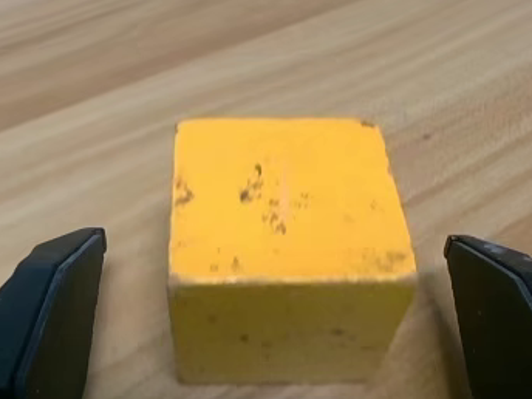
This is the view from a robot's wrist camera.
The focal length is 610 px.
To grasp the yellow block, the gripper must open about 37 mm.
The scene depth at the yellow block is 91 mm.
